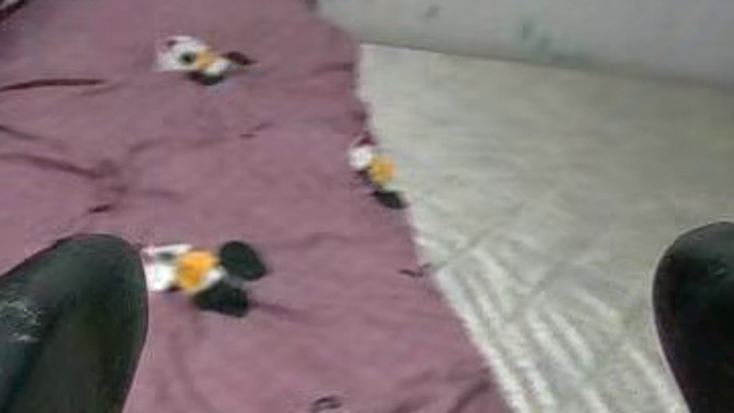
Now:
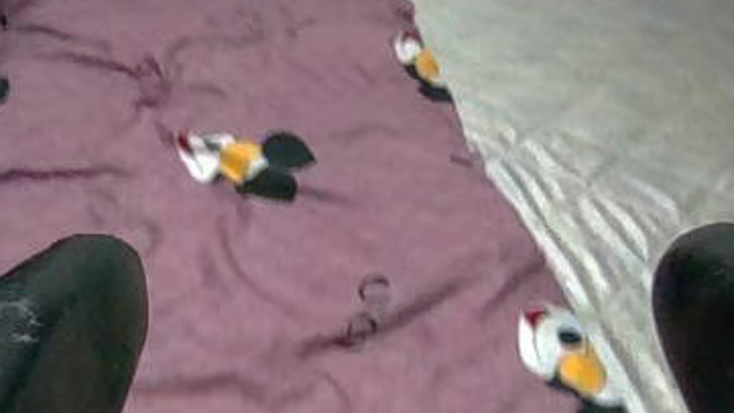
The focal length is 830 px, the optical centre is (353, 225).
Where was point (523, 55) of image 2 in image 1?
[474, 158]
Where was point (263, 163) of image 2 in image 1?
[217, 274]
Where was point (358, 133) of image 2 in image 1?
[312, 242]
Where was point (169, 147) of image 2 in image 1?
hidden
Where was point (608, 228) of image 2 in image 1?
[555, 342]
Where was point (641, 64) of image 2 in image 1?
[586, 168]
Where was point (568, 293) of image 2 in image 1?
[515, 412]
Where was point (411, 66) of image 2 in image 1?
[365, 171]
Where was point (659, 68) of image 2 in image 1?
[603, 172]
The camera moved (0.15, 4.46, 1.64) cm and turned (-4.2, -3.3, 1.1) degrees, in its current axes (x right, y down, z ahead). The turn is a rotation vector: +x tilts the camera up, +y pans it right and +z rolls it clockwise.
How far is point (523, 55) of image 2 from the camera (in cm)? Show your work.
Same point in image 1: (474, 158)
Lens distortion: small
Without the rotation = (474, 158) rotated by (4.2, 3.3, -1.1) degrees = (523, 92)
Disparity in y = 92 - 55 = 37 px
Pixels from centre = 92 - 225 = -133 px
Depth = (focal length × move down - pixels from centre × move ahead) / disparity = (830 × 4.46 - (-133) × 1.64) / 37 = (3701.8 - (-218.12)) / 37 = 3919.92 / 37 = 105.9 cm
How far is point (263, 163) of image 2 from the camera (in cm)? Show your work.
Same point in image 1: (217, 274)
Lens distortion: small
Without the rotation = (217, 274) rotated by (4.2, 3.3, -1.1) degrees = (266, 215)
Disparity in y = 215 - 163 = 52 px
Pixels from centre = 215 - 225 = -10 px
Depth = (focal length × move down - pixels from centre × move ahead) / disparity = (830 × 4.46 - (-10) × 1.64) / 52 = (3701.8 - (-16.4)) / 52 = 3718.2 / 52 = 71.5 cm
